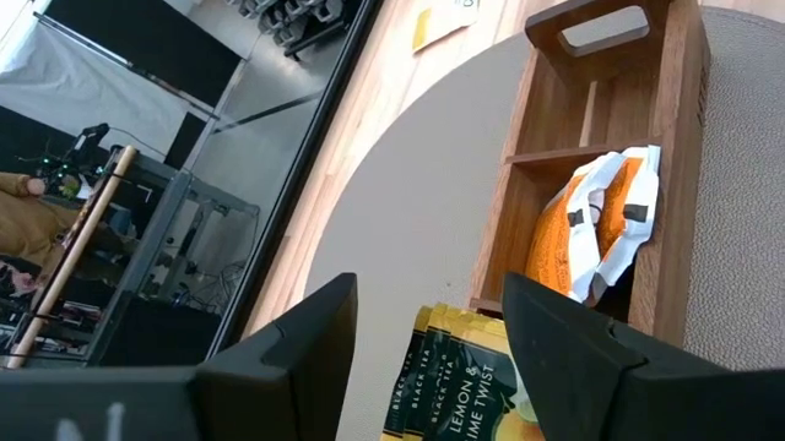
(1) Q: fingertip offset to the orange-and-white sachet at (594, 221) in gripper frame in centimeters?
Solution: 6.6 right, 0.5 up, 4.7 forward
